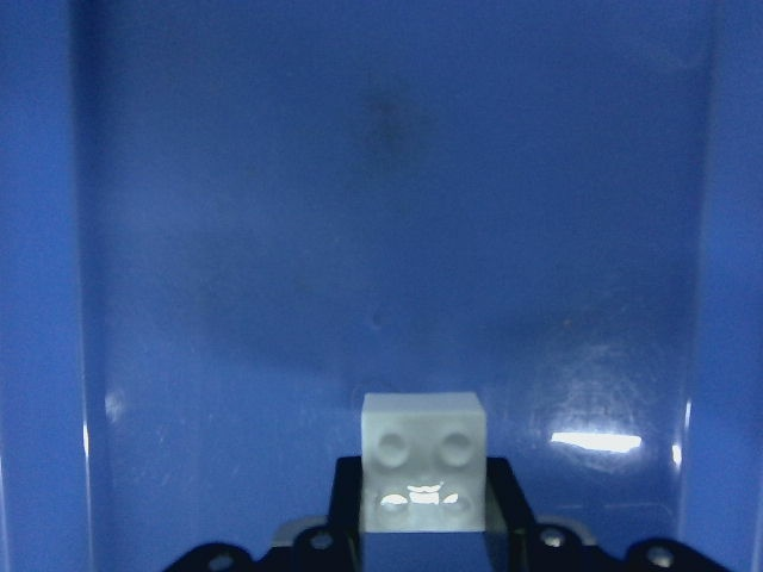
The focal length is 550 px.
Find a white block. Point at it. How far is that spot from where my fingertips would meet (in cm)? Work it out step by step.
Where the fingertips would meet: at (427, 486), depth ≈ 16.0 cm
White block: at (425, 461), depth ≈ 14.7 cm
Forward = object depth − fingertip depth = 14.7 − 16.0 = -1.3 cm
Right of the fingertips ≈ -0.2 cm
Down from the fingertips ≈ -1.1 cm
Straight-line distance = √(forward² + right² + down²) = √((-1.3)² + (-0.2)² + (-1.1)²) = 1.7 cm
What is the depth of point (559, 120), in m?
0.185
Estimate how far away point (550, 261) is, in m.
0.190
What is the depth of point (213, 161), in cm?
19.5
